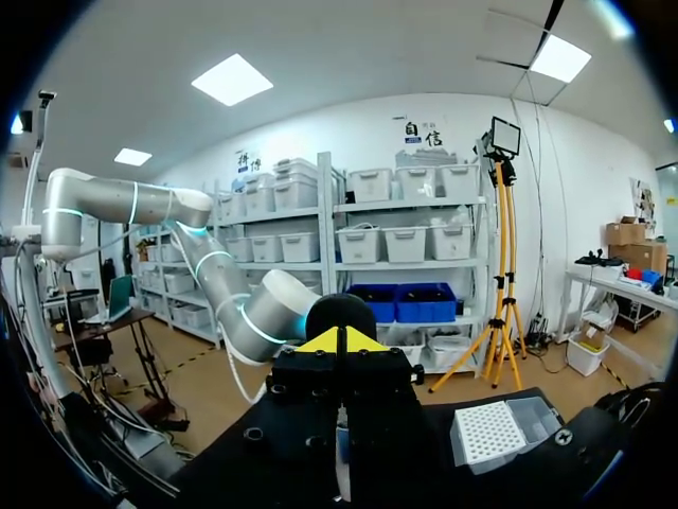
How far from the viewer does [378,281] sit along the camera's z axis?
81.61 inches

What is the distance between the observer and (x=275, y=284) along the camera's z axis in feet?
1.104

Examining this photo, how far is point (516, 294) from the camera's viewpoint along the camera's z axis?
5.502 ft

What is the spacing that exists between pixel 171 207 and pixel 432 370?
5.926 ft

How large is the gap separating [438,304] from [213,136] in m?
3.234

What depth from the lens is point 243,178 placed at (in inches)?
96.33

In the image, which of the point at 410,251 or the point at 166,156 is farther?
the point at 166,156

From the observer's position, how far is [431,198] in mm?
1391

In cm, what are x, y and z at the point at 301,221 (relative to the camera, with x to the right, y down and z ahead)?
(-41.2, -26.5, 214.8)

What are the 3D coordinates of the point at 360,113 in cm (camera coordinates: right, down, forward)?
(17.9, -140.4, 203.8)

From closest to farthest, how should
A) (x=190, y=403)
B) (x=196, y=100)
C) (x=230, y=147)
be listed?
(x=190, y=403) < (x=196, y=100) < (x=230, y=147)

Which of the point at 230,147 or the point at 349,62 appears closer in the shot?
the point at 349,62

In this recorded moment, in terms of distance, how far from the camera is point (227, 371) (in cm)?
159.5

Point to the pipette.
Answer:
(341, 459)

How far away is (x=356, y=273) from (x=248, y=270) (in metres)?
1.231

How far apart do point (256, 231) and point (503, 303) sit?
8.072ft

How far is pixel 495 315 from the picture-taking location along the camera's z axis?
1.207m

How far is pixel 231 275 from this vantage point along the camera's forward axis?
40.4 cm
